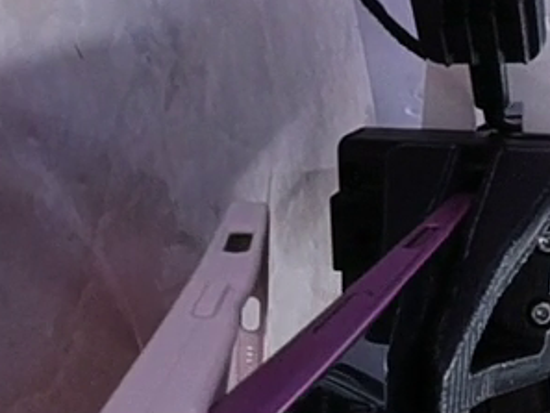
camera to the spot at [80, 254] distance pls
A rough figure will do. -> 6 inches
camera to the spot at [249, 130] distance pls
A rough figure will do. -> 10 inches
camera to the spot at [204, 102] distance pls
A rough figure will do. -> 9 inches
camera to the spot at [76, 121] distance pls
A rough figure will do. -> 6 inches
